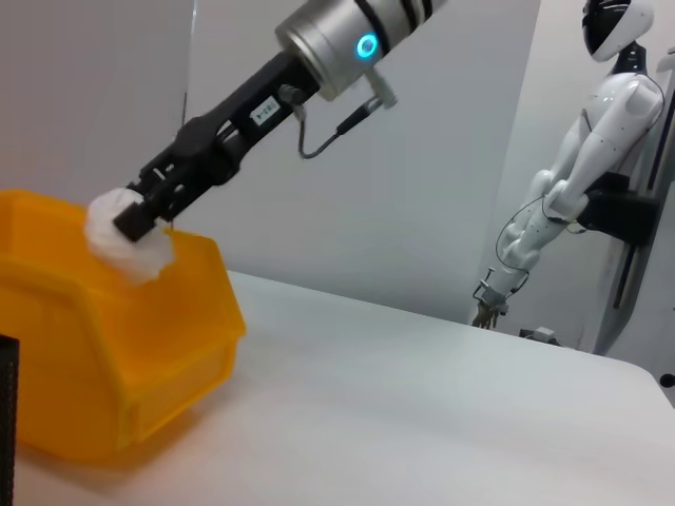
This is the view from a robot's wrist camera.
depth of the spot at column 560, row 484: 449 mm
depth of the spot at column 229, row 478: 393 mm
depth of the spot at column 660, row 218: 1827 mm
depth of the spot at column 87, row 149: 767 mm
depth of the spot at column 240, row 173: 801 mm
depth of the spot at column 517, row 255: 1858 mm
